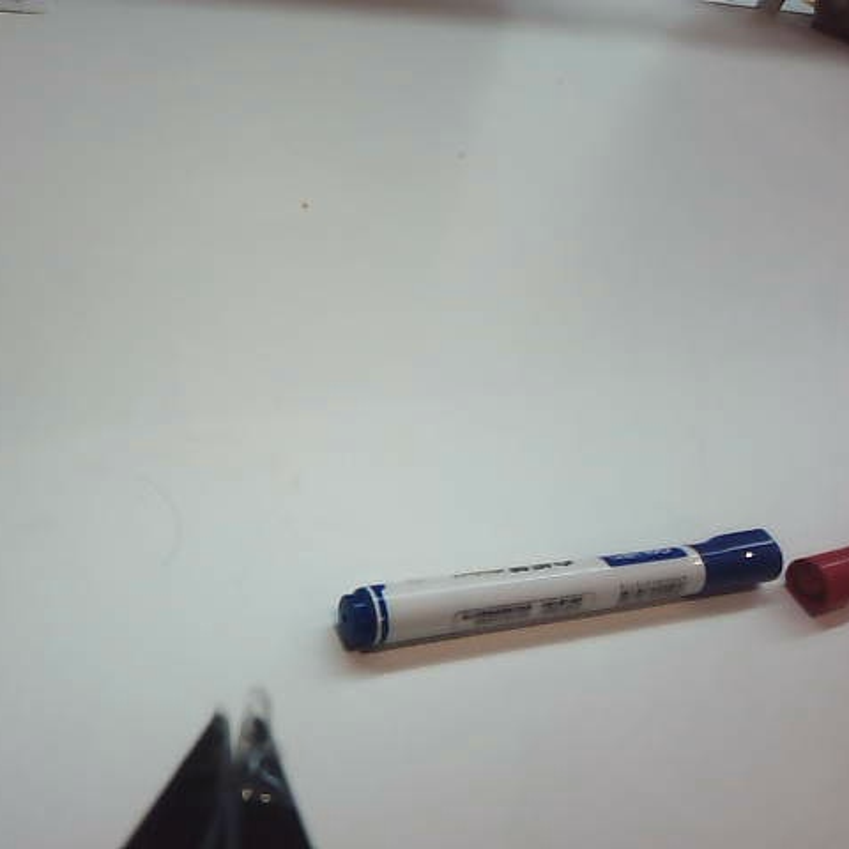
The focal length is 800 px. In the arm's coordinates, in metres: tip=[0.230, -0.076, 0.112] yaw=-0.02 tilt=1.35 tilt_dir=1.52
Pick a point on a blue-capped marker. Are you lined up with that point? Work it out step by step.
Blue-capped marker: at (430, 609)
Spot straight below the gripper: below the picture
Gap right in the picture ≈ 0.050 m
Gap up in the picture ≈ 0.079 m
Picture right, in the arm's axes = (cos(yaw), sin(yaw)) = (cos(-0.02), sin(-0.02)) = (1.000, -0.020)
Picture up, in the arm's axes = (-sin(yaw), cos(yaw)) = (0.020, 1.000)
Move = gap right · picture right + gap up · picture up = 0.050 · (1.000, -0.020) + 0.079 · (0.020, 1.000) = (0.052, 0.078) m
Goal = tip + move = (0.230, -0.076) + (0.052, 0.078) = (0.282, 0.002) m
Length of the move = √(0.052² + 0.078²) = 0.094 m
Lined up (within 0.02 m)? 0.094 ≥ 0.02, so no
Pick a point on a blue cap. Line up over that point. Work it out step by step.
Blue cap: at (745, 558)
Spot straight below the gripper: below the picture
Gap right in the picture ≈ 0.153 m
Gap up in the picture ≈ 0.113 m
Picture right, in the arm's axes = (cos(yaw), sin(yaw)) = (cos(-0.02), sin(-0.02)) = (1.000, -0.020)
Picture up, in the arm's axes = (-sin(yaw), cos(yaw)) = (0.020, 1.000)
Move = gap right · picture right + gap up · picture up = 0.153 · (1.000, -0.020) + 0.113 · (0.020, 1.000) = (0.155, 0.110) m
Goal = tip + move = (0.230, -0.076) + (0.155, 0.110) = (0.385, 0.034) m
Length of the move = √(0.155² + 0.110²) = 0.190 m
Lined up before moving (within 0.02 m)? 0.190 ≥ 0.02, so no
